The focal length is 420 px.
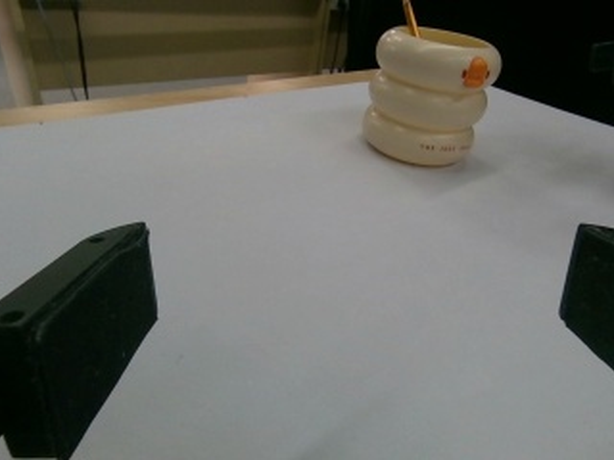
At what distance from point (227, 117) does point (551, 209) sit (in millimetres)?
295

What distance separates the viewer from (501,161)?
15.29 inches

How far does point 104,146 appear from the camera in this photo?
0.33 m

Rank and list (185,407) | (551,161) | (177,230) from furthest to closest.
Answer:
(551,161), (177,230), (185,407)

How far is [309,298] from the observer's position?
215 millimetres

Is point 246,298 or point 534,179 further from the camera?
point 534,179

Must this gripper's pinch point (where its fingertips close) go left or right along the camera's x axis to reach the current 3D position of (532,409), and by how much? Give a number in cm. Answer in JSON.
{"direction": "right", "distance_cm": 8.4}

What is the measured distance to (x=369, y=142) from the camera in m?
0.39

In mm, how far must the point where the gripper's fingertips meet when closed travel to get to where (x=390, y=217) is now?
180

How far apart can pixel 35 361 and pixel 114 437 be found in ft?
0.37

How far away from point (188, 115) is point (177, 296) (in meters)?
0.24

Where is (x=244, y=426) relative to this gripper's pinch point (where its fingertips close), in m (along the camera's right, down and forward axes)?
(-0.036, 0.068, 0.044)

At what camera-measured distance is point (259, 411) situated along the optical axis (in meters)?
0.16

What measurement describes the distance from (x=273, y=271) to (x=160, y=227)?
0.253ft

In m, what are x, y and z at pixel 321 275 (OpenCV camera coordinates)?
(0.008, 0.025, 0.230)

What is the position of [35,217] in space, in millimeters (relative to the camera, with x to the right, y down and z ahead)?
(-160, -7, 245)

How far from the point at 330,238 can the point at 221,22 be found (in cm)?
155.1

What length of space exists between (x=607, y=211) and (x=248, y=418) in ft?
1.07

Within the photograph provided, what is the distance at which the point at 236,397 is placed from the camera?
6.53 inches

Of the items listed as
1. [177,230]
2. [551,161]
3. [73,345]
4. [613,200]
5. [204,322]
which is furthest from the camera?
[551,161]

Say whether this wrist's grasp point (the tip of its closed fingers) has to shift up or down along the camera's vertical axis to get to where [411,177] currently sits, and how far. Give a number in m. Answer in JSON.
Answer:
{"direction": "up", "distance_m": 0.050}

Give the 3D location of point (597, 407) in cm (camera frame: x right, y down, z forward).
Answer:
(12.7, 7.8, 17.8)

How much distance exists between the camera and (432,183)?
337 mm

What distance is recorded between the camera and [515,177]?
36.5cm

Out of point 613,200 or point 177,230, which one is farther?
point 613,200

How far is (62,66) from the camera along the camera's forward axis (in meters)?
1.35

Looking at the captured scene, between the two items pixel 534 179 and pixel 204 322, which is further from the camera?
pixel 534 179
